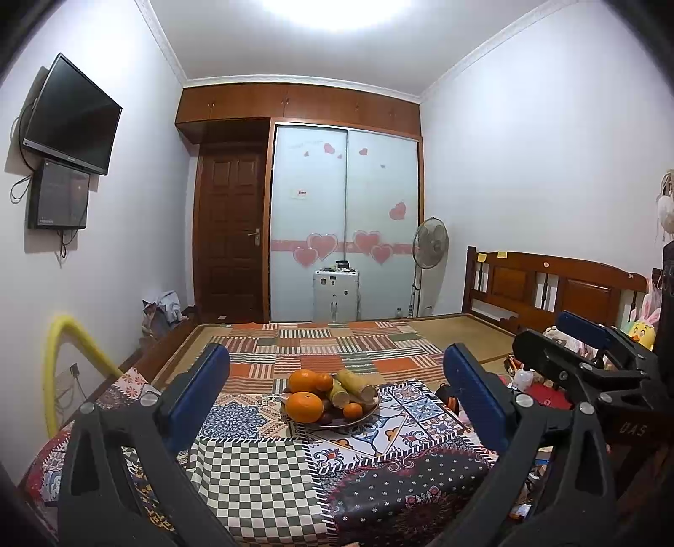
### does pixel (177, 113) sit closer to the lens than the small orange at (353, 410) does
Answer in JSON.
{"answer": false}

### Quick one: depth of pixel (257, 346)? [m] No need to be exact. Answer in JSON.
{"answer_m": 1.19}

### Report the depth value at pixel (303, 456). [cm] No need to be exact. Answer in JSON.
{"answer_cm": 33}

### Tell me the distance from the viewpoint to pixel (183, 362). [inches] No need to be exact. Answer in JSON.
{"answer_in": 37}

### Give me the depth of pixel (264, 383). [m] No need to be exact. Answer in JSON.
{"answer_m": 0.87}

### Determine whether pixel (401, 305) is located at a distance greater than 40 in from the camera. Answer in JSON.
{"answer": true}

